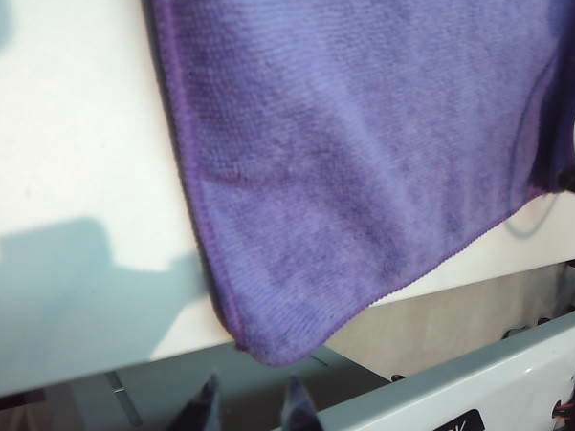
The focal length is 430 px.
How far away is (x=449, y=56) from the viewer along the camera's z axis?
19.9 cm

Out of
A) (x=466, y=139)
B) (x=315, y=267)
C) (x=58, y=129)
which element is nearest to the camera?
(x=58, y=129)

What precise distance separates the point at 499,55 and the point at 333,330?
16.4cm

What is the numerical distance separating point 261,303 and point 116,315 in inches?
1.91

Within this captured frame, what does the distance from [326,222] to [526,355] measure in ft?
0.97

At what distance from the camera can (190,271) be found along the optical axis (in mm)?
148

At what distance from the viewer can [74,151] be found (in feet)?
0.39

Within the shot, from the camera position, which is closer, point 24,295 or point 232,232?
point 24,295

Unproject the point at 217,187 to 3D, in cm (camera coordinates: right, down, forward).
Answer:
(-2.3, -0.9, 14.4)

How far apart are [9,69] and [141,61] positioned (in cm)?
3.2

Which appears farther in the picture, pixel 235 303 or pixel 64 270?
pixel 235 303

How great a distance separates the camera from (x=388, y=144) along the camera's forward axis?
18.6cm

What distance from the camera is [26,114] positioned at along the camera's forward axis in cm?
11.0

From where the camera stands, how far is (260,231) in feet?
0.52

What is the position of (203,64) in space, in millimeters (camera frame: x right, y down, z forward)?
(-24, -43, 126)

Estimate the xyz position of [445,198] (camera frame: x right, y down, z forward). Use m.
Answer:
(0.081, -0.009, 0.220)

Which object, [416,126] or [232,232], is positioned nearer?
[232,232]

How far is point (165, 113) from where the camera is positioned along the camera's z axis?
13.1cm

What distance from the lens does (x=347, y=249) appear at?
0.18 metres

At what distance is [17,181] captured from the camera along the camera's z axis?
11.3 cm

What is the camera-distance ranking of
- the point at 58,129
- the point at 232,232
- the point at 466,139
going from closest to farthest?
1. the point at 58,129
2. the point at 232,232
3. the point at 466,139

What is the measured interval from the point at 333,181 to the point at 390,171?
35mm

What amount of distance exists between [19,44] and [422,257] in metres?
0.18
